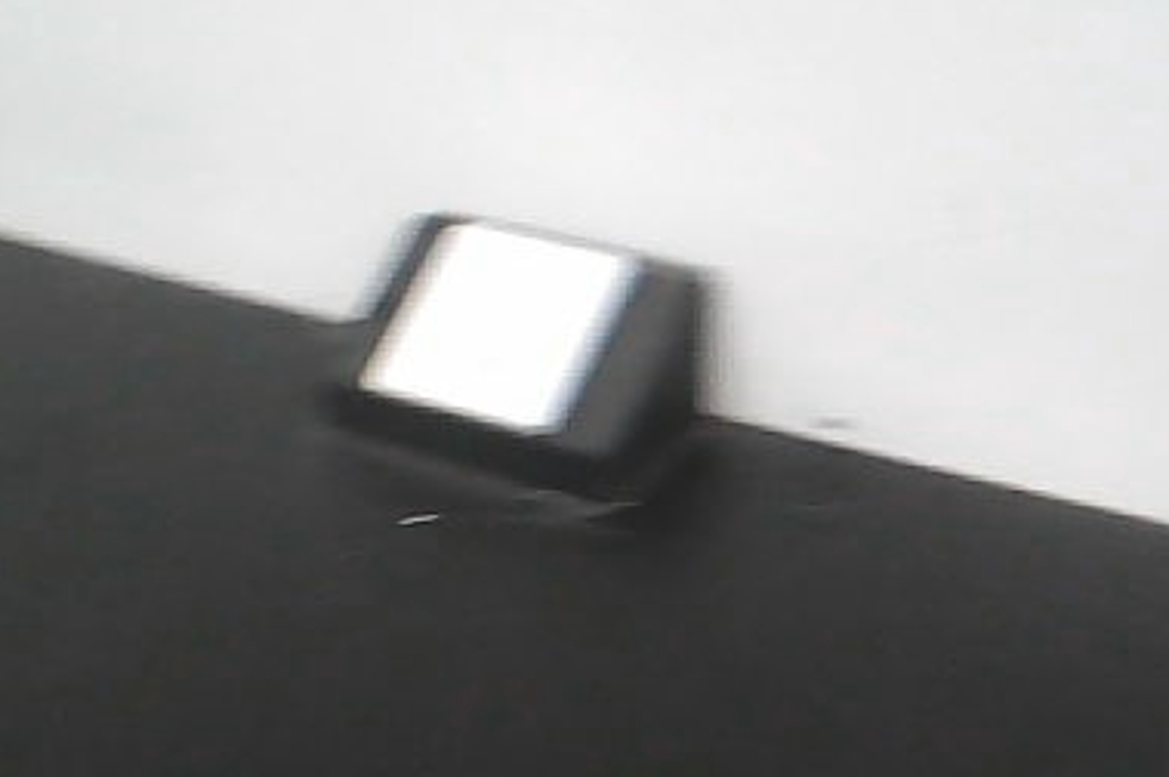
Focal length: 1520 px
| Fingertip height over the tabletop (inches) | 9.7 |
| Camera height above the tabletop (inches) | 13.5 |
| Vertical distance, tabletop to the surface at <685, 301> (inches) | 2.4 |
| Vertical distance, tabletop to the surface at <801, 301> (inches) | 2.5 |
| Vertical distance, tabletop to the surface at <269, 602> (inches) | 0.0 |
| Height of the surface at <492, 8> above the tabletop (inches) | 6.3 |
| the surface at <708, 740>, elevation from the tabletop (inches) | 0.0 |
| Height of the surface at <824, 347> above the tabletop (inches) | 1.7 |
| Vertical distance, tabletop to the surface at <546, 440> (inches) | 1.0 |
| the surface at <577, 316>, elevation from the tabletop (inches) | 2.2 |
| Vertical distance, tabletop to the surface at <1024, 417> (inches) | 1.3 |
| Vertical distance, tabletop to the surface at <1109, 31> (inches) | 7.3 |
